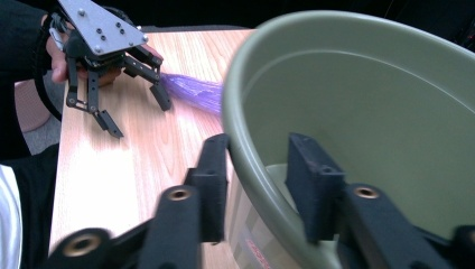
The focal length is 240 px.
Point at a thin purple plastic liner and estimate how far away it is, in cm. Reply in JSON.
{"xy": [198, 92], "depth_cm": 35.8}
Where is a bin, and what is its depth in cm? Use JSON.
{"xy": [343, 77], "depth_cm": 21.0}
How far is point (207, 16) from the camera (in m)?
1.243
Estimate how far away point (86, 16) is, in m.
0.234
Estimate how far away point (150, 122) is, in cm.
34.5
